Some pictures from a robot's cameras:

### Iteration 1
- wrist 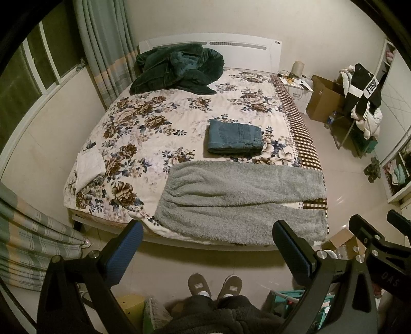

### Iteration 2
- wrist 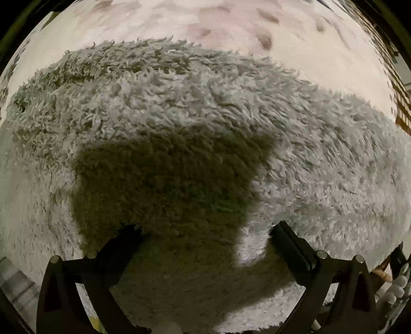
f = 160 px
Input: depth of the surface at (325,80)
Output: about 8.6 cm
